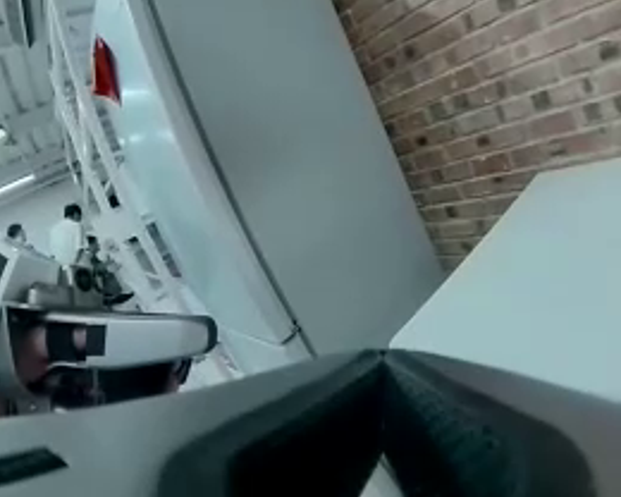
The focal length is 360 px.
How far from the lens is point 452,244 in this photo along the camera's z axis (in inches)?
42.10

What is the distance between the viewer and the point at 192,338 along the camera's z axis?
237 mm

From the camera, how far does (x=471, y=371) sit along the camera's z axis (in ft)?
0.33

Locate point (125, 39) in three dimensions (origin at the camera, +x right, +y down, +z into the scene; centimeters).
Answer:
(-39.4, -39.9, 63.5)

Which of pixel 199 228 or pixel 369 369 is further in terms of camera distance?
pixel 199 228

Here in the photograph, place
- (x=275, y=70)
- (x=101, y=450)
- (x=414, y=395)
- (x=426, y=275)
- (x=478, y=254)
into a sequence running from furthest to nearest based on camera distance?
(x=426, y=275) > (x=275, y=70) > (x=478, y=254) > (x=414, y=395) > (x=101, y=450)

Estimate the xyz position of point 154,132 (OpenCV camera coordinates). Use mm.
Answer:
(-332, -227, 716)

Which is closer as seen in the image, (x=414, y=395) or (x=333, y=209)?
(x=414, y=395)

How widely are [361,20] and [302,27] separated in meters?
0.22

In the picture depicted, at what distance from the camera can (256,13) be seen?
726 mm

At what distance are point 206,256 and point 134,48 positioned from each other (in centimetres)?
45.6

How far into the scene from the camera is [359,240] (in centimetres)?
88.7

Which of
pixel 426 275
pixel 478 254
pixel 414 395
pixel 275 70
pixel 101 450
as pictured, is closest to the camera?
pixel 101 450

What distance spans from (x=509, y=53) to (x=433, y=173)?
413mm

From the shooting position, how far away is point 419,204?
1091mm

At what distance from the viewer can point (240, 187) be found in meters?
0.72

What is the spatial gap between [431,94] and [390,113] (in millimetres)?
160

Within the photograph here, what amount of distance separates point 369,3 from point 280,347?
35.62 inches

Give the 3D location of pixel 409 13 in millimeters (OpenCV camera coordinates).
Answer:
(238, -599, 769)

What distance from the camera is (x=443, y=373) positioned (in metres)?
0.10

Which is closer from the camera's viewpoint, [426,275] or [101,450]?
[101,450]

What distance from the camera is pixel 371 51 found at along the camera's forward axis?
92.3cm

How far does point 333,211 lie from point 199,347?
63.7 centimetres
